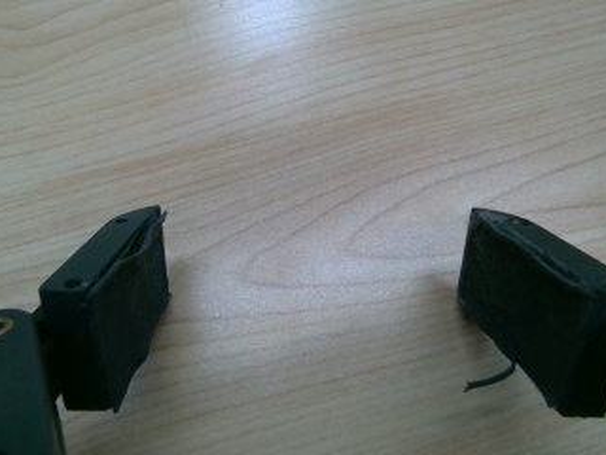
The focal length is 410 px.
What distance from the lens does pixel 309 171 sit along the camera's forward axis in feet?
0.41

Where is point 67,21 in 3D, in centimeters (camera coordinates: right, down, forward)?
(-9.1, -7.9, 15.1)

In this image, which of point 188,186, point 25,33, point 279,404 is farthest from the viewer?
point 25,33

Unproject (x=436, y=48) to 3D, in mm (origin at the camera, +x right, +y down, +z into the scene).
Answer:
(48, -65, 153)

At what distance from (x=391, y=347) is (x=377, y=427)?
1.9 centimetres

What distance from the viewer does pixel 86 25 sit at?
0.15 metres

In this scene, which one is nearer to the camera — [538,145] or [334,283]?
[334,283]

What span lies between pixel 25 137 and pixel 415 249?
12.7cm

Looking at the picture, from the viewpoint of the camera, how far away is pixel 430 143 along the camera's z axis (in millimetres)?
134

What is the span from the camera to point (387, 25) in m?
0.16

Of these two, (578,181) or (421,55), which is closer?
(578,181)

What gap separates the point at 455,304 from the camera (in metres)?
0.11

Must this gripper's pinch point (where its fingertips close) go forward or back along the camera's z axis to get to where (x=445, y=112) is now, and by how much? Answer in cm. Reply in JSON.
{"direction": "forward", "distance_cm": 2.6}

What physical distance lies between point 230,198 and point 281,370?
0.05 m

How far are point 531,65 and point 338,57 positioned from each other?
0.07 m

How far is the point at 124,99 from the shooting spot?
0.14m

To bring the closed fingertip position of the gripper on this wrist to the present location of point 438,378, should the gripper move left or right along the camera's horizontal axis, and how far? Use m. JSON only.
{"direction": "right", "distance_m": 0.031}

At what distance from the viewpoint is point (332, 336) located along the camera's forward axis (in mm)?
104

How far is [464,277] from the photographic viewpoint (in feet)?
0.33

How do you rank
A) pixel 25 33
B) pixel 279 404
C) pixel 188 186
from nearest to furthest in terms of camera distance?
pixel 279 404 → pixel 188 186 → pixel 25 33

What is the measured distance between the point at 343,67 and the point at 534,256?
99 mm

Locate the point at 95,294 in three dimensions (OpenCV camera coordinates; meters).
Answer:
(-0.032, 0.010, 0.061)

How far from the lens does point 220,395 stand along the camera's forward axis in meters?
0.10

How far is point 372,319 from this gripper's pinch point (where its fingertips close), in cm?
2.4

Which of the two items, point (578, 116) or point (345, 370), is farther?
point (578, 116)

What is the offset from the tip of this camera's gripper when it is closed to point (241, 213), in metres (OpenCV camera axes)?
(-0.019, -0.012, 0.005)
